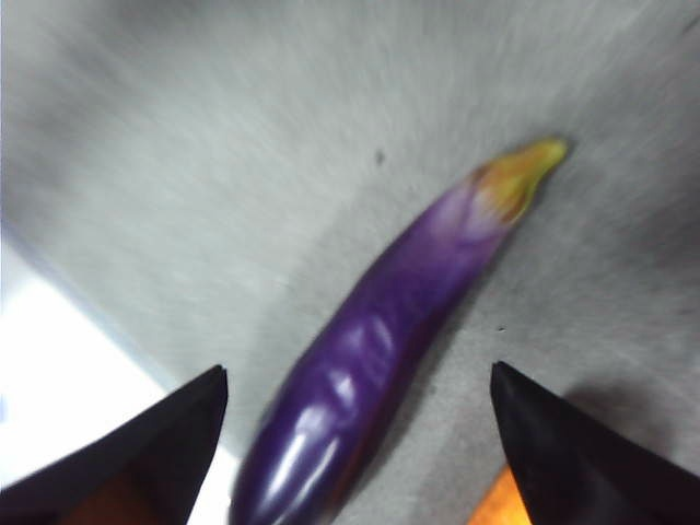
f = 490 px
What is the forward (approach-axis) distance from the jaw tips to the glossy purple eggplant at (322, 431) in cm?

4.0cm.

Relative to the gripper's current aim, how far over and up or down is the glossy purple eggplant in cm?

Left: 1.4cm and down: 5.0cm.

